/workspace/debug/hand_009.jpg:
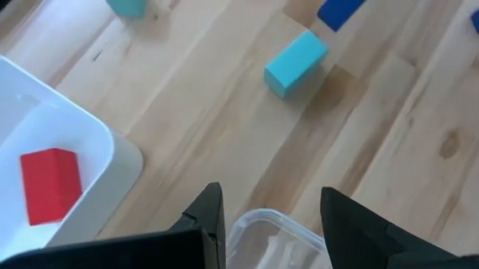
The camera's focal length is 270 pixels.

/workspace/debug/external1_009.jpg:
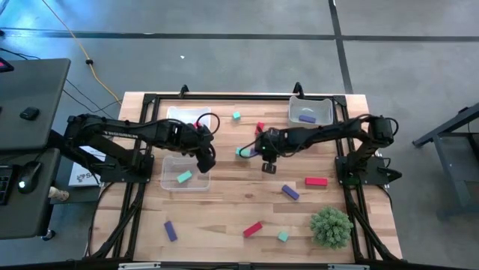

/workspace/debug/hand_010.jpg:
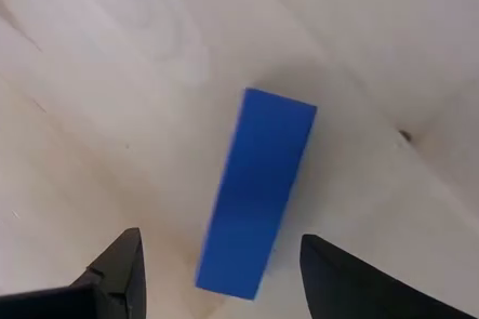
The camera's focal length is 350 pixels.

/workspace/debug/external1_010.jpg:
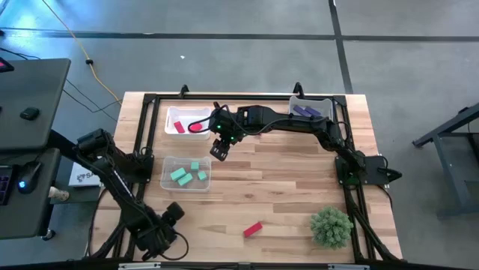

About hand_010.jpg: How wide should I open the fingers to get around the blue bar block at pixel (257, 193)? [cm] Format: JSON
{"answer_cm": 2.4}
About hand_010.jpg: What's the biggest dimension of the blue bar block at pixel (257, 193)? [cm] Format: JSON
{"answer_cm": 7.2}
